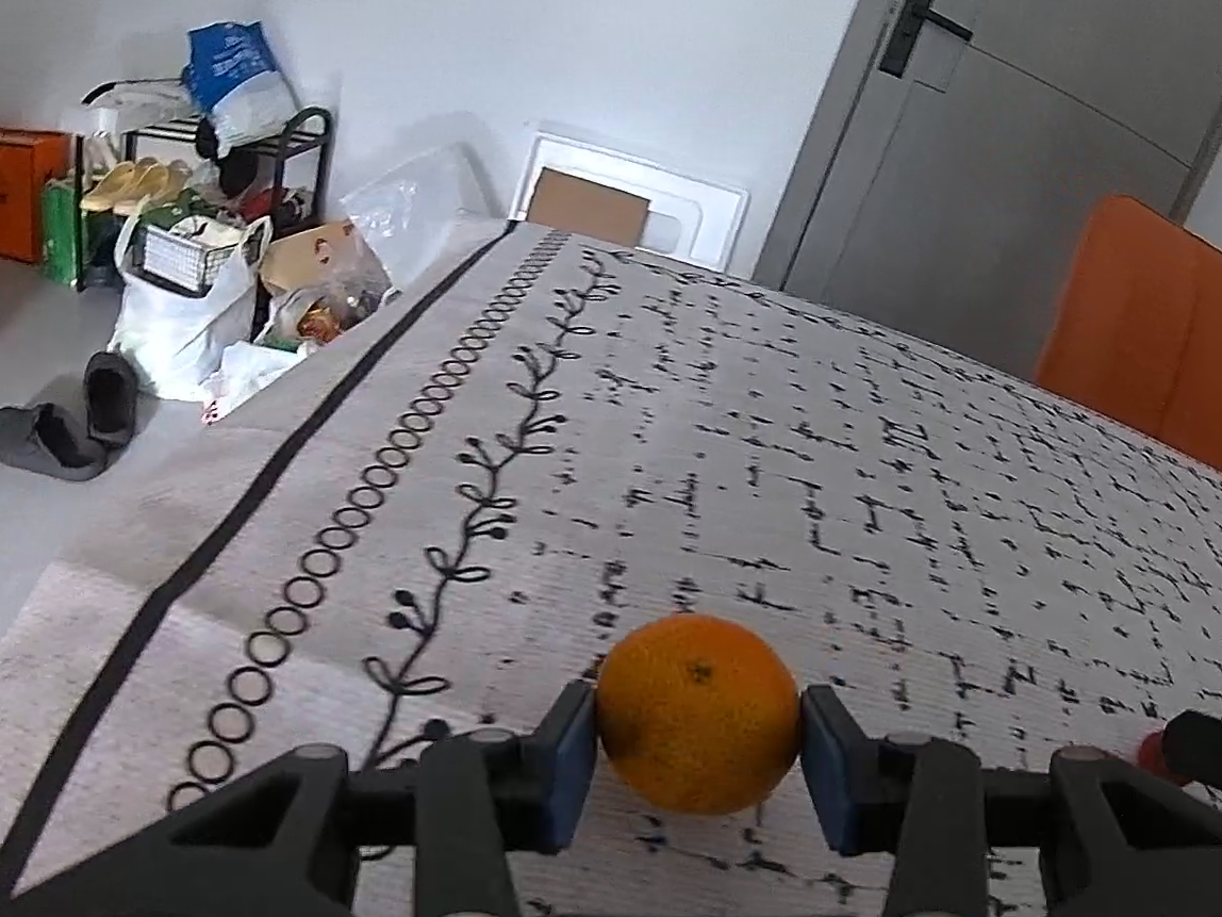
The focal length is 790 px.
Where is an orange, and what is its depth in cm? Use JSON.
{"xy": [695, 700], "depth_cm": 13.4}
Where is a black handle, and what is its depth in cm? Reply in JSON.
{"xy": [920, 13], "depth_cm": 130.6}
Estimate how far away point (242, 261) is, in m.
1.230
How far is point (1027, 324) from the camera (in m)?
1.689
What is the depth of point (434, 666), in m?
0.177
